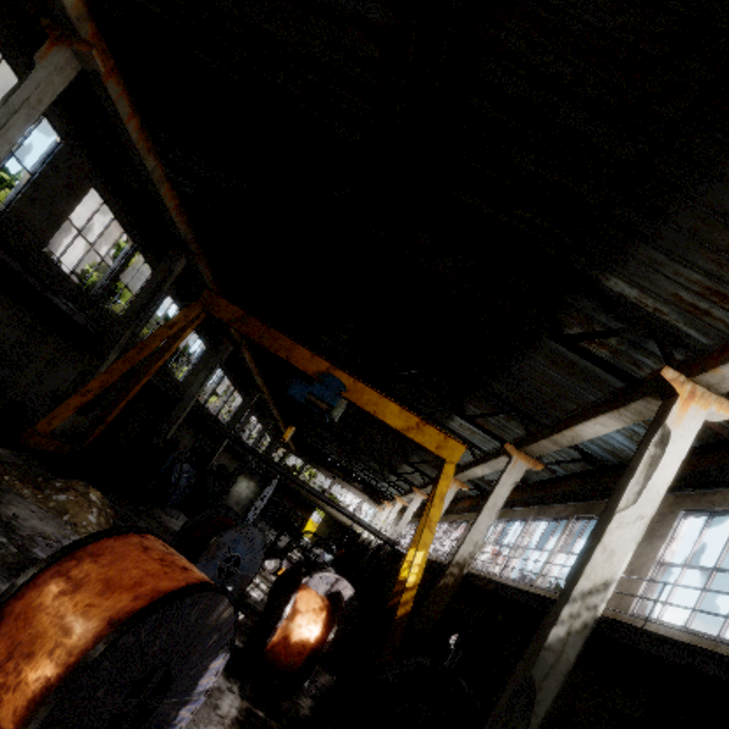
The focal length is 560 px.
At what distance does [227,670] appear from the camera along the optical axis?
8.97m

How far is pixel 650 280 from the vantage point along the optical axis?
10.6 m

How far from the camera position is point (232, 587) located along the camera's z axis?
11.8m

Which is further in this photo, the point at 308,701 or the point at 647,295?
the point at 647,295

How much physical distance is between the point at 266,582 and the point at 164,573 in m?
17.0

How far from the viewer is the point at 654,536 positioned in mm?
13580

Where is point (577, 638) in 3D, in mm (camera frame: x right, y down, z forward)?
(2934, 3880, 7925)

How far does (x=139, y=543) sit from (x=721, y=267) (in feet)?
30.8

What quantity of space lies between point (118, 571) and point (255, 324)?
546 inches

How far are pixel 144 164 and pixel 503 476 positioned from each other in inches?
503

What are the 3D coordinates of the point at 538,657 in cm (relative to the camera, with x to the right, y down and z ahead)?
(238, 413, 781)

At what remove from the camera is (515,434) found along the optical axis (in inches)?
847

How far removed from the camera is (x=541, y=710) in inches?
300

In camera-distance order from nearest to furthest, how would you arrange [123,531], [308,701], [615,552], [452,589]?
[123,531]
[615,552]
[308,701]
[452,589]

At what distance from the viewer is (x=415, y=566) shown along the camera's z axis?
1470 cm

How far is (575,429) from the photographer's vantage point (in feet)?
43.2

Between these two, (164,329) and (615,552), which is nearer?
(615,552)

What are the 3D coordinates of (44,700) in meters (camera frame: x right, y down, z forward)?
(-1.98, 2.08, 3.14)

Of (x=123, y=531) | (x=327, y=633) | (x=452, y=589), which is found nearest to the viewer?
(x=123, y=531)

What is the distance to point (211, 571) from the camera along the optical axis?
36.5 feet

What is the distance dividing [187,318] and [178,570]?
13.6 metres

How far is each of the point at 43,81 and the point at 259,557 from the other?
33.7 feet
